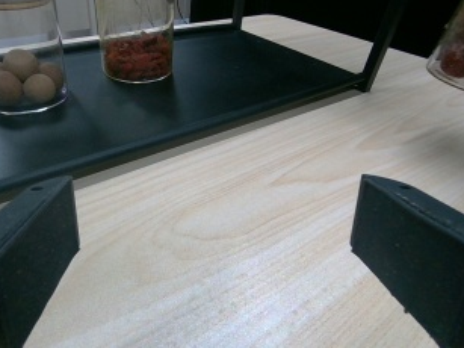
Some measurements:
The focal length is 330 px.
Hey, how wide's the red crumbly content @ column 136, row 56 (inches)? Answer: 1.4 inches
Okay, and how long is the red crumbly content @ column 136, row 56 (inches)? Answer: 2.3 inches
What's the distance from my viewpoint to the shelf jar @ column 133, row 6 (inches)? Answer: 9.9 inches
